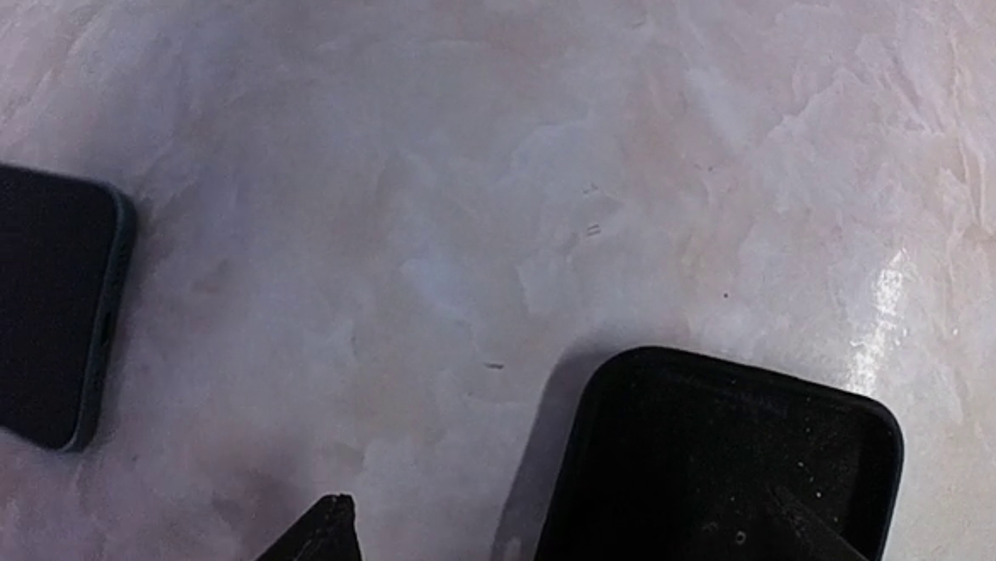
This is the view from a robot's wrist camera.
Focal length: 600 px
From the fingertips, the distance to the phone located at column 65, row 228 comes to 5.5 in.
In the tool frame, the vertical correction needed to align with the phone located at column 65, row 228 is 1.3 in up.
